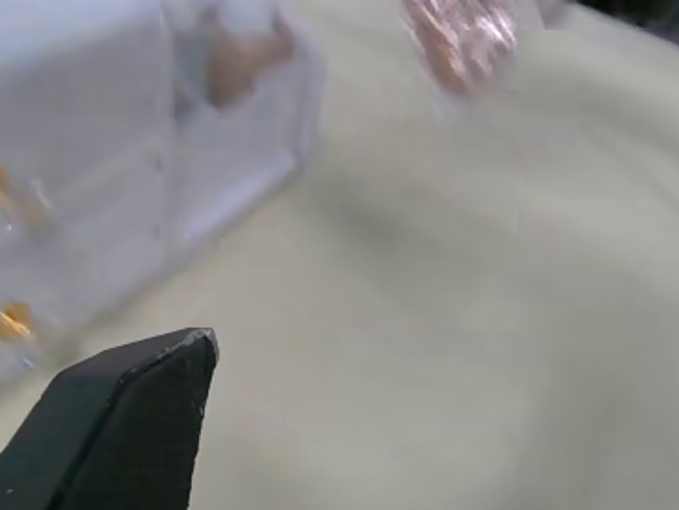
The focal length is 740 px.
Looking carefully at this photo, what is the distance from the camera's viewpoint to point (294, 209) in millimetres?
395

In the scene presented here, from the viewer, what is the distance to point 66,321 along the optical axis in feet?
0.866

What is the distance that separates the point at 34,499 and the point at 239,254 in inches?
11.95

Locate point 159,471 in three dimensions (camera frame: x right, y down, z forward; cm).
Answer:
(-2.0, 2.4, 8.0)

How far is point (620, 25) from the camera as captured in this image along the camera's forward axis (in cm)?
66.5

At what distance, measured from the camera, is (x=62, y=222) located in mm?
238

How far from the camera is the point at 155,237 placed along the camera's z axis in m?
0.295

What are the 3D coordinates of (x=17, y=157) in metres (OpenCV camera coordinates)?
(-0.090, -0.027, 0.214)

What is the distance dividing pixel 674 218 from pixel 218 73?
0.287m

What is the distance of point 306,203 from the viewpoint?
40.1 centimetres

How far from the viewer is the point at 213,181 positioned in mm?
331

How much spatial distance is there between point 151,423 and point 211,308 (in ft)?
0.838

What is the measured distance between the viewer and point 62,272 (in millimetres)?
250

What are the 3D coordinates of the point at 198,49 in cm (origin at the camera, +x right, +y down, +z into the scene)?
(-5.7, -8.3, 30.5)

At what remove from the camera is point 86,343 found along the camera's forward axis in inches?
11.16
